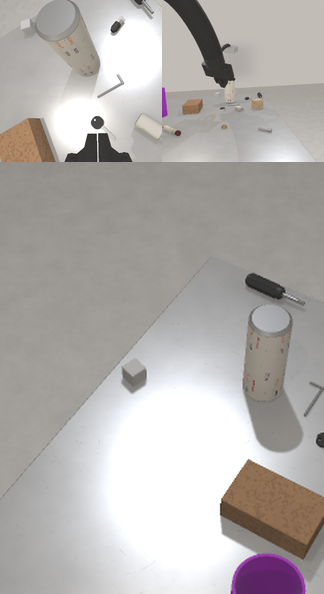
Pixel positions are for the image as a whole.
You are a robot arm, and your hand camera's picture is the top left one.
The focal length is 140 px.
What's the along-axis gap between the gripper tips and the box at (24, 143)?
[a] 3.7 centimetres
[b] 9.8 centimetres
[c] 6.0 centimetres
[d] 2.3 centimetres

[c]

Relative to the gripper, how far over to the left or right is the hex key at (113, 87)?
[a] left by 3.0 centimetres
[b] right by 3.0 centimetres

[b]

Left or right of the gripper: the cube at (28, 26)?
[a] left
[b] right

[a]

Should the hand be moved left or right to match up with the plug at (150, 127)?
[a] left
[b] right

[b]

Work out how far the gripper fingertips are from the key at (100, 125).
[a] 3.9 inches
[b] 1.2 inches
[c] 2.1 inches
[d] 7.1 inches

[a]

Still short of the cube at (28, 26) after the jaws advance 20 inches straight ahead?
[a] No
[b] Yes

[a]

